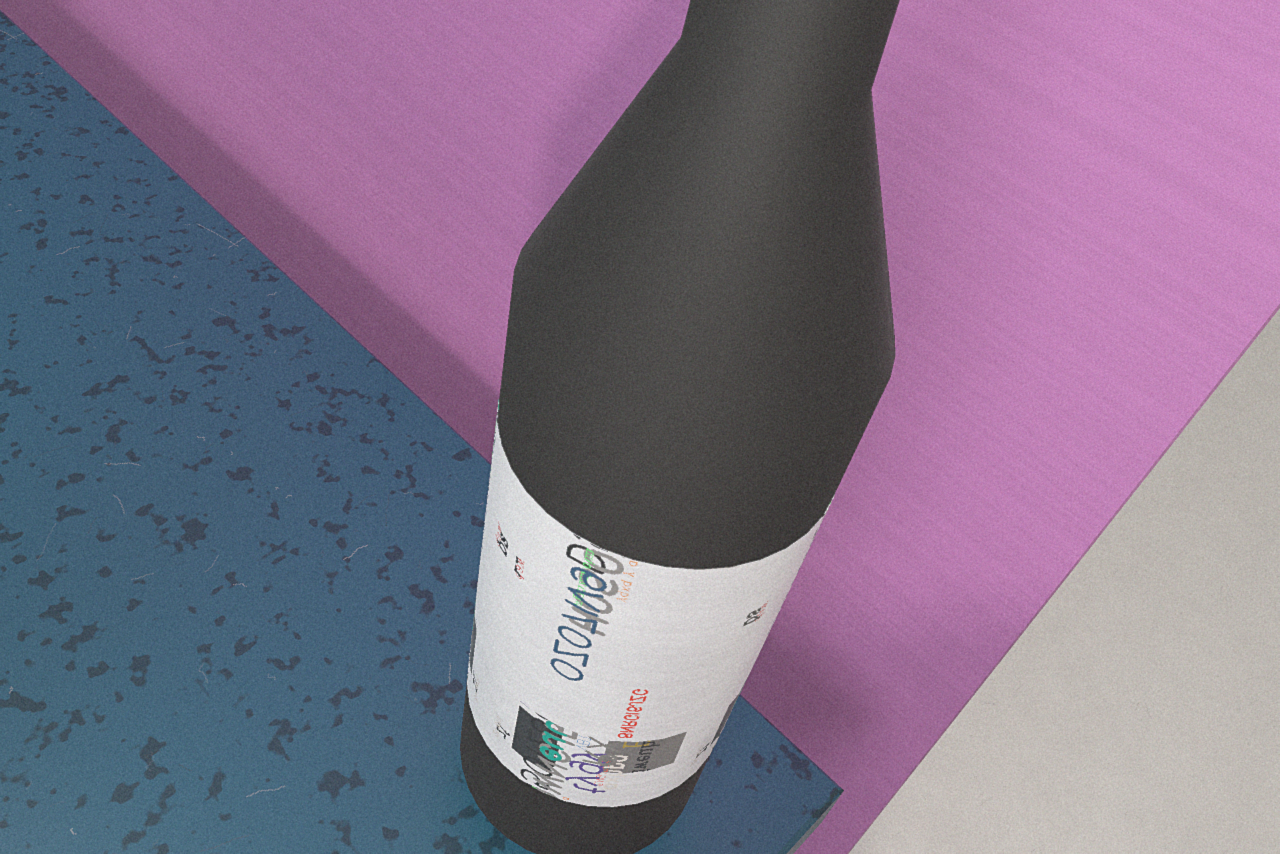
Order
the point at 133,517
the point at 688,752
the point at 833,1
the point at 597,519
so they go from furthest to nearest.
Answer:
1. the point at 133,517
2. the point at 688,752
3. the point at 597,519
4. the point at 833,1

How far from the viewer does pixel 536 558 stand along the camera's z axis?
22.9 centimetres

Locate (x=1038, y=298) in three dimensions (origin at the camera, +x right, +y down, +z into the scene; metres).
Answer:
(0.109, -0.035, 0.298)

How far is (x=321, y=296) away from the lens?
60.9 centimetres

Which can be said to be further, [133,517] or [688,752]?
[133,517]

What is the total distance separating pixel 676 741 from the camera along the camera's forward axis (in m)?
0.27

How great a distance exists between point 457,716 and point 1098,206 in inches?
9.38

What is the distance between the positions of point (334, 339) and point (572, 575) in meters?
0.26

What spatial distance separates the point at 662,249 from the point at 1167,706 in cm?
140.4

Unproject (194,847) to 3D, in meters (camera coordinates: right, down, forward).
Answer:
(-0.125, 0.118, 0.307)

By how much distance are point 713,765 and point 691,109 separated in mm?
240

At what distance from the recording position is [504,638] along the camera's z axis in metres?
0.26

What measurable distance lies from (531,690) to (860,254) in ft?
0.45

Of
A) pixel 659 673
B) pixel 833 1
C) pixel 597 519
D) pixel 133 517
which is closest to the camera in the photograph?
pixel 833 1

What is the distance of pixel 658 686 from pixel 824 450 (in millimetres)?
79

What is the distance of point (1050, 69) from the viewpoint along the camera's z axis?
0.878ft

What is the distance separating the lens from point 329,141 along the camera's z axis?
0.53 metres

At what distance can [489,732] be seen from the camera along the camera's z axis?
0.29 metres

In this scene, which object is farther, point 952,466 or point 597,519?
point 952,466

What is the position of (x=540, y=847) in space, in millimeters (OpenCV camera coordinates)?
(-29, 122, 318)

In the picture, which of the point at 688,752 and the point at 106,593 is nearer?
the point at 688,752

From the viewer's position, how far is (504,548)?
24.1 centimetres

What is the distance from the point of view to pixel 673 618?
22.7cm
